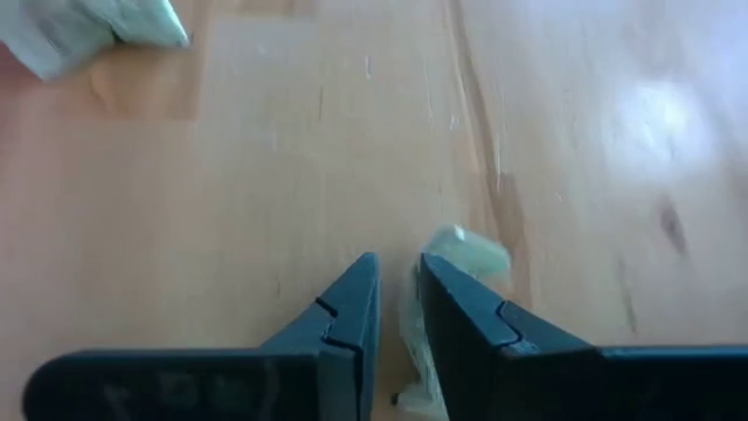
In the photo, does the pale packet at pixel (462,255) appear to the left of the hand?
no
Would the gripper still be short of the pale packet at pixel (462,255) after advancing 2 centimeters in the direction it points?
no
